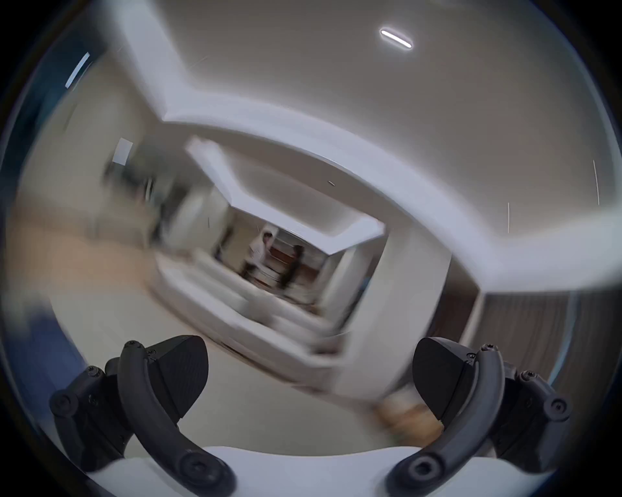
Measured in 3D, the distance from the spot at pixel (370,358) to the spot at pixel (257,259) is 3.07 metres.
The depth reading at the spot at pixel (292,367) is 1.80 metres.
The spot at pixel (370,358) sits 1.81 metres from the camera.
